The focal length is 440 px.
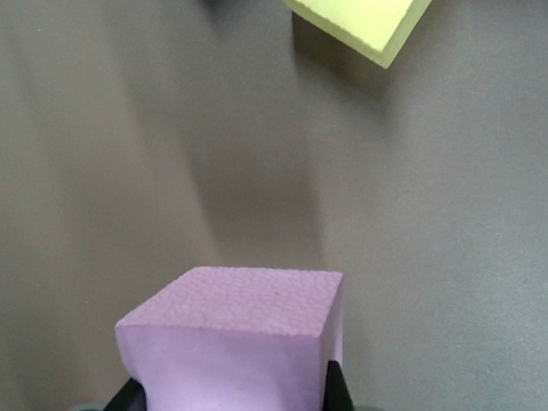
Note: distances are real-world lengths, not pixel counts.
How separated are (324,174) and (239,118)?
0.058 meters

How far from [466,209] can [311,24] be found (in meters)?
0.124

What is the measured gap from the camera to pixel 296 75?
0.786 feet

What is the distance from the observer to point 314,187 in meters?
0.248

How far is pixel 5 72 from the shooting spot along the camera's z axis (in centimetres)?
29.1

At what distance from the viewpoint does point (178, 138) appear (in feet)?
0.870

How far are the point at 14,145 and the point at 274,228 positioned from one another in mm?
190

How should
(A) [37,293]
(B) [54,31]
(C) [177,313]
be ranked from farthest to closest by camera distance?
1. (A) [37,293]
2. (B) [54,31]
3. (C) [177,313]

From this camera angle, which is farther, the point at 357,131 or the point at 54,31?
the point at 54,31

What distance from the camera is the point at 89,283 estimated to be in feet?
1.004

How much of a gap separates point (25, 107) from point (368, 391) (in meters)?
0.285

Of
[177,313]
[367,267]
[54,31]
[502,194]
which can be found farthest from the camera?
[54,31]

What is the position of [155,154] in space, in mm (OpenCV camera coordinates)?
(-72, -31, 272)

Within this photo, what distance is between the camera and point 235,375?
11.8 cm

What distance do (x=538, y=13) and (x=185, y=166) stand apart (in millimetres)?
194

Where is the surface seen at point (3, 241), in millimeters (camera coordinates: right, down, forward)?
(-199, 27, 320)

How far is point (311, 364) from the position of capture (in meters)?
0.113

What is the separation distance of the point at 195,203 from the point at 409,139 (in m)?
0.128

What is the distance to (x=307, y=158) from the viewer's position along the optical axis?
24.6cm

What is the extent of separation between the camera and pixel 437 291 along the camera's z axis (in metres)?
0.240

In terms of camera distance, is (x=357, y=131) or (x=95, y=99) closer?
(x=357, y=131)

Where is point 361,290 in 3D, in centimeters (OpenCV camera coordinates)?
(5.0, 4.9, 25.2)
